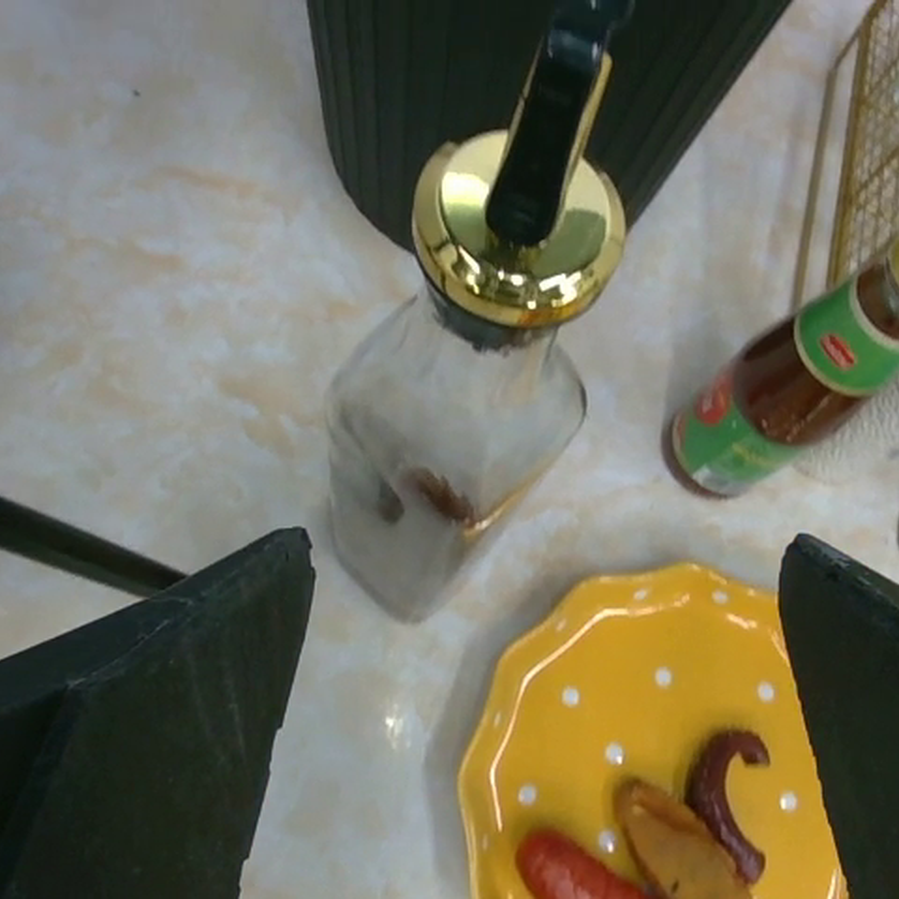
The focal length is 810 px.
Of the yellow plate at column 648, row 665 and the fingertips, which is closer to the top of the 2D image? the fingertips
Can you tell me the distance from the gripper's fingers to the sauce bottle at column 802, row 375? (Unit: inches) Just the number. 7.3
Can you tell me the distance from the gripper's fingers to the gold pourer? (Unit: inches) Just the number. 2.5
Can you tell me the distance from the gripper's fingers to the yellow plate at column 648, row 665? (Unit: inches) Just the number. 9.4
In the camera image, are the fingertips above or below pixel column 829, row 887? above
